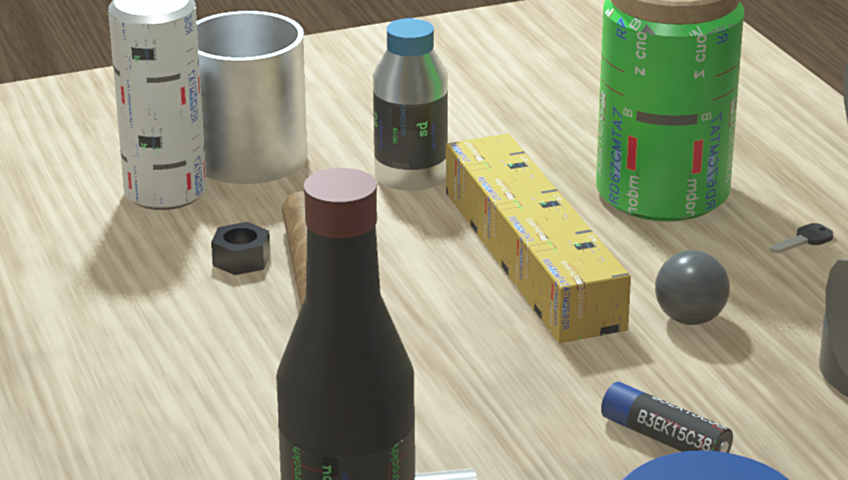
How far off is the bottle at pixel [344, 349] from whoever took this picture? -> ~0.88 metres
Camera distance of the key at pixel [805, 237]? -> ~1.29 metres
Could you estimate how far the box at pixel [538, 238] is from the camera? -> ~1.22 metres
